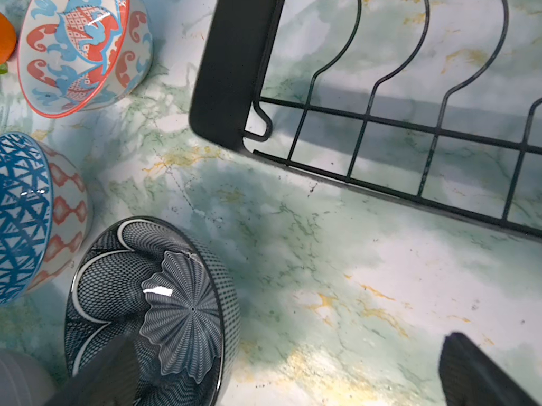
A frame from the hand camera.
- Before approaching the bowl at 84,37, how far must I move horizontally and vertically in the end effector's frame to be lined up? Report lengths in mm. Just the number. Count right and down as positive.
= -172, -35
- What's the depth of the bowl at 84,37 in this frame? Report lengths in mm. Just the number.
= 309
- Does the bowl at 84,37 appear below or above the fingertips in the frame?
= above
